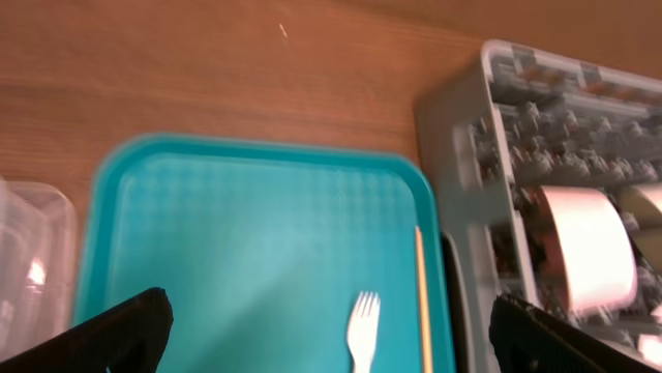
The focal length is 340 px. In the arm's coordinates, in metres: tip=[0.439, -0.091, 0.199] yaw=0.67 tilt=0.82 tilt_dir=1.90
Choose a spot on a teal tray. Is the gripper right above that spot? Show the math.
Teal tray: pixel (259, 227)
Where the gripper would land: (245, 297)
Gap right in the image ≈ 0.007 m
Gap up in the image ≈ 0.058 m
Image right, in the arm's axes = (cos(yaw), sin(yaw)) = (cos(0.67), sin(0.67)) = (0.784, 0.621)
Image up, in the arm's axes = (-sin(yaw), cos(yaw)) = (-0.621, 0.784)
Move = gap right × image right + gap up × image up = 0.007 × (0.784, 0.621) + 0.058 × (-0.621, 0.784) = (-0.031, 0.050) m
Goal = tip + move = (0.439, -0.091) + (-0.031, 0.050) = (0.408, -0.041) m
Distance to move = √((-0.031)² + 0.050²) = 0.059 m
Lined up (within 0.02 m)? 0.059 ≥ 0.02, so no
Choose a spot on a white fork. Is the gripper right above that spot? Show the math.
White fork: pixel (364, 319)
Where the gripper would land: (245, 297)
Gap right in the image ≈ 0.106 m
Gap up in the image ≈ -0.019 m
Image right, in the arm's axes = (cos(yaw), sin(yaw)) = (cos(0.67), sin(0.67)) = (0.784, 0.621)
Image up, in the arm's axes = (-sin(yaw), cos(yaw)) = (-0.621, 0.784)
Move = gap right × image right + gap up × image up = 0.106 × (0.784, 0.621) + (-0.019) × (-0.621, 0.784) = (0.095, 0.051) m
Goal = tip + move = (0.439, -0.091) + (0.095, 0.051) = (0.534, -0.040) m
Distance to move = √(0.095² + 0.051²) = 0.108 m
Lined up (within 0.02 m)? 0.108 ≥ 0.02, so no
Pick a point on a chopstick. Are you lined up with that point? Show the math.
Chopstick: pixel (424, 306)
Where the gripper would land: (245, 297)
Gap right in the image ≈ 0.170 m
Gap up in the image ≈ -0.007 m
Image right, in the arm's axes = (cos(yaw), sin(yaw)) = (cos(0.67), sin(0.67)) = (0.784, 0.621)
Image up, in the arm's axes = (-sin(yaw), cos(yaw)) = (-0.621, 0.784)
Move = gap right × image right + gap up × image up = 0.170 × (0.784, 0.621) + (-0.007) × (-0.621, 0.784) = (0.138, 0.100) m
Goal = tip + move = (0.439, -0.091) + (0.138, 0.100) = (0.577, 0.009) m
Distance to move = √(0.138² + 0.100²) = 0.170 m
Lined up (within 0.02 m)? 0.170 ≥ 0.02, so no
